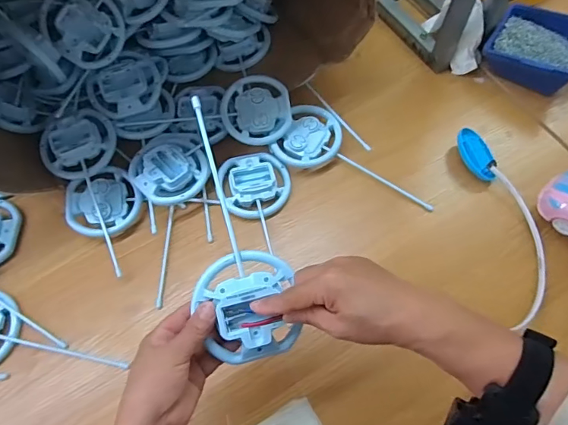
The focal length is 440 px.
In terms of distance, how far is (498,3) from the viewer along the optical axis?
2.044 feet

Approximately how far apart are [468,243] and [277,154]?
29.1 cm

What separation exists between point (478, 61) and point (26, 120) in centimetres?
69.5

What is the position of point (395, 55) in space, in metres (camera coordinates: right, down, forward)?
(0.186, -0.262, 0.731)

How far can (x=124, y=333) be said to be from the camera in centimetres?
56.8

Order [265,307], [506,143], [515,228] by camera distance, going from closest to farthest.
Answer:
[265,307] < [515,228] < [506,143]

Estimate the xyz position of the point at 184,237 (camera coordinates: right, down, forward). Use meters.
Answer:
(-0.141, 0.035, 0.624)

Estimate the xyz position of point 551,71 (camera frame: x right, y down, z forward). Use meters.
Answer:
(0.383, -0.202, 0.627)

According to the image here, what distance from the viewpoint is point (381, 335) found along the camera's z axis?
0.338 m

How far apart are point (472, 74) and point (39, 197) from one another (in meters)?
0.684

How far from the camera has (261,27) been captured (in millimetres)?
705

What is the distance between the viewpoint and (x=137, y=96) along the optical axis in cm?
63.9

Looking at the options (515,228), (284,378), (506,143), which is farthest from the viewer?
(506,143)

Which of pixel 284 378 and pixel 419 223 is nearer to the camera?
pixel 284 378

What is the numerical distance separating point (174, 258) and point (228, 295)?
24.0 cm

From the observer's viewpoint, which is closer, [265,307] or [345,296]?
[345,296]

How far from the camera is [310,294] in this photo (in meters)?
0.355

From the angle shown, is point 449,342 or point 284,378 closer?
point 449,342

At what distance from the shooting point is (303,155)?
633 mm

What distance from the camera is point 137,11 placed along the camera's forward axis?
2.029ft

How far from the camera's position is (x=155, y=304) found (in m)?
0.589

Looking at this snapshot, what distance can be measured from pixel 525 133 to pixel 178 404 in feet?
2.000

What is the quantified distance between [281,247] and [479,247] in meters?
0.265
